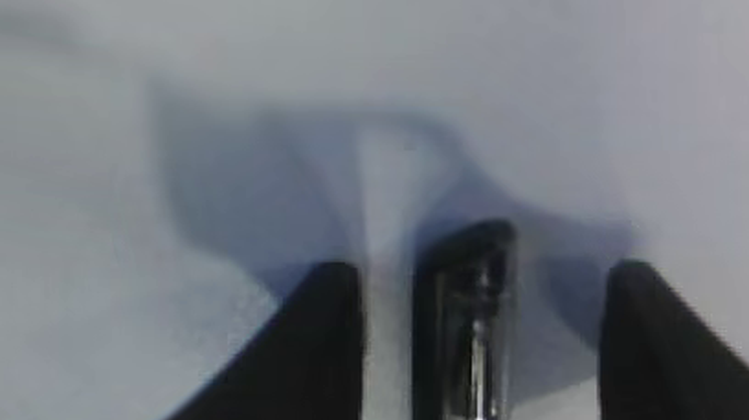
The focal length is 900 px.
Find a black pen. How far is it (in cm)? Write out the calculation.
Position in the image: (465, 281)
Edge pixels: (414, 388), (507, 392)
Span in pixels = sqrt((507 - 414)**2 + (392 - 388)**2) = 93 px
Actual span ~ 1.2 cm
Depth = focal length * actual span / span in pixels = 900 * 1.2 / 93 = 11.6 cm
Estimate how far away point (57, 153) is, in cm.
10.3
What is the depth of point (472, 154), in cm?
10.8
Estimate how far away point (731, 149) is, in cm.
11.1
